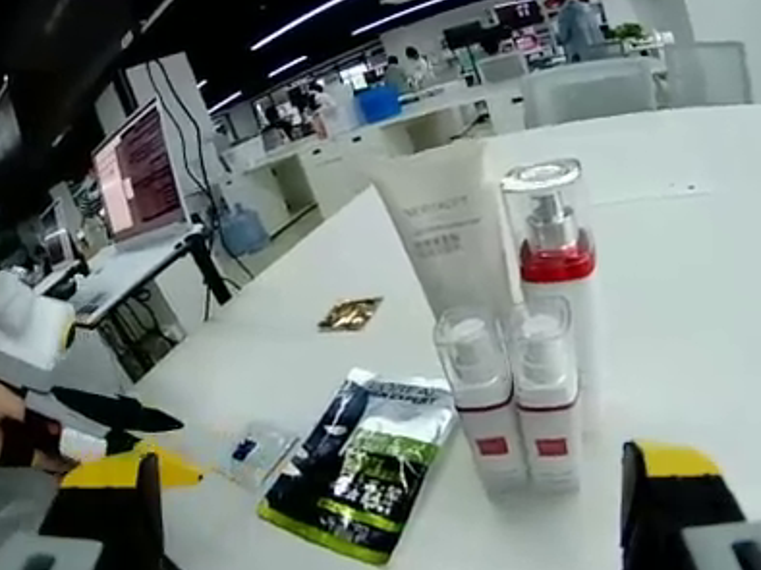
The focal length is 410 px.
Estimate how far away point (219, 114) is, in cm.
478.1
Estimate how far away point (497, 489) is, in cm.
20.7
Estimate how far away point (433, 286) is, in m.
0.214
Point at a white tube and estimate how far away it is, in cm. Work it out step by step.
Position in the image: (439, 196)
Edge pixels: (404, 247), (499, 222)
Apparent size = √((499 - 404)² + (247 - 222)²) = 98 px
Real size ≈ 5.0 cm
Depth = focal length × real size / apparent size = 410 × 5.0 / 98 = 20.9 cm
